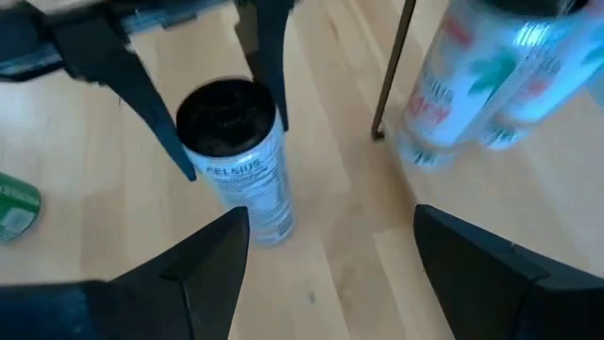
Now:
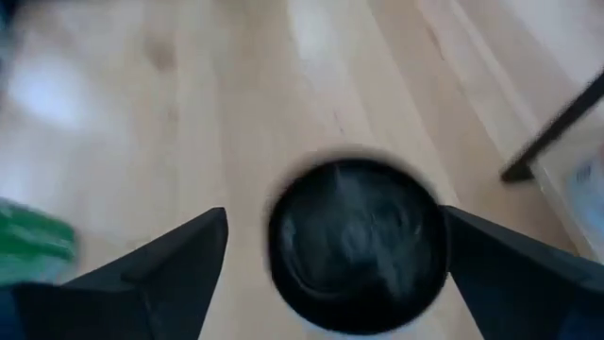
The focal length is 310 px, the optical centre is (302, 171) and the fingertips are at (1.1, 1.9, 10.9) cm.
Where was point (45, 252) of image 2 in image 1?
[14, 203]
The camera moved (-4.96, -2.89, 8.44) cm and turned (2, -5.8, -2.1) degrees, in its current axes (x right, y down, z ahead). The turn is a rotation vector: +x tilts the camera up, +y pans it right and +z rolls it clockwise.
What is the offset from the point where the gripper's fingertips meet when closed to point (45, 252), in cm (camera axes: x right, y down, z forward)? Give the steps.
Match in image 1: (14, 203)
Lens distortion: small
With the camera's turn undone = (14, 203) rotated by (-2, 5.8, 2.1) degrees = (66, 202)
Parallax in y = 202 − 252 = -50 px
Pixels from centre = 202 − 171 = 31 px
Depth = (focal length × move down − pixels from centre × move ahead) / parallax = (310 × (-2.89) − 31 × 8.44) / (-50) = (-895.9 − 261.64) / (-50) = -1157.54 / (-50) = 23.2 cm
Right of the camera ≈ -19.5 cm
Down from the camera ≈ 6.2 cm
From the fingertips = (right, down, depth) − fingertips = (-19.5, 6.2, 23.2) − (1.1, 1.9, 10.9) = (-20.6, 4.3, 12.3) cm
Between the fingers? no
